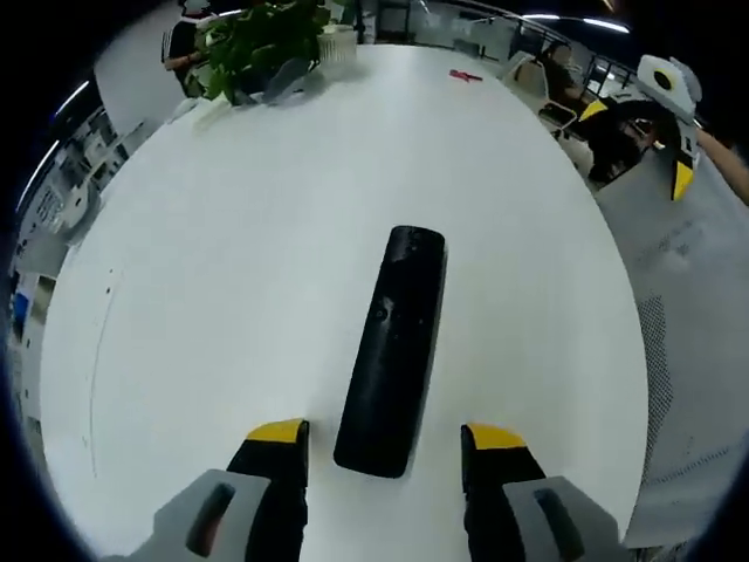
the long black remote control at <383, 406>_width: 4 cm.
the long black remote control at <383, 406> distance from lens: 12 cm.
